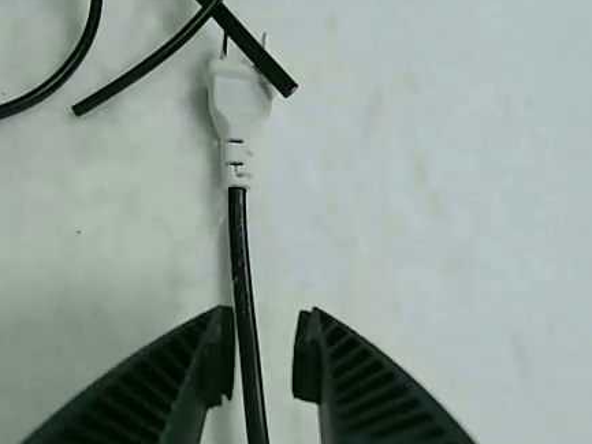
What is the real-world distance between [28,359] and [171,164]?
0.220ft

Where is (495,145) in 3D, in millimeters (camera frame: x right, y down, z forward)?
(68, -26, 219)

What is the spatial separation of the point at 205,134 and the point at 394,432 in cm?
11.8

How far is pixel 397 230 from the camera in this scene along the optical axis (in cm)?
19.7

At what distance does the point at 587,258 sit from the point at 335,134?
0.094 metres

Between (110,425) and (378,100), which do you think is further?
(378,100)

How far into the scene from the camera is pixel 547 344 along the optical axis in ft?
0.650

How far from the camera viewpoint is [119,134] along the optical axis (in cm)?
18.0

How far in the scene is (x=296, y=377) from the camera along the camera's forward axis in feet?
0.412

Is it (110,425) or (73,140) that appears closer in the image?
(110,425)

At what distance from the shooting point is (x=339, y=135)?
202mm

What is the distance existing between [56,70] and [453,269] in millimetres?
135

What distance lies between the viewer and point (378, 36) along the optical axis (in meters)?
0.221

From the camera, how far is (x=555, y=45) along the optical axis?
244 millimetres

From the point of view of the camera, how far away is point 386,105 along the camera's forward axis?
0.695ft

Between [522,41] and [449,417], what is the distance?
183 mm

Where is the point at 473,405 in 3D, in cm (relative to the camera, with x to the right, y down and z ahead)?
(5.1, 5.3, 18.4)

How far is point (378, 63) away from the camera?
0.217m

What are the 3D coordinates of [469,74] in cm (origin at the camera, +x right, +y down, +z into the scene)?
(6.2, -5.3, 22.7)

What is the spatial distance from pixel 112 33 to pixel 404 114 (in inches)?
3.87

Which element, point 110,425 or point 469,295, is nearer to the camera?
point 110,425
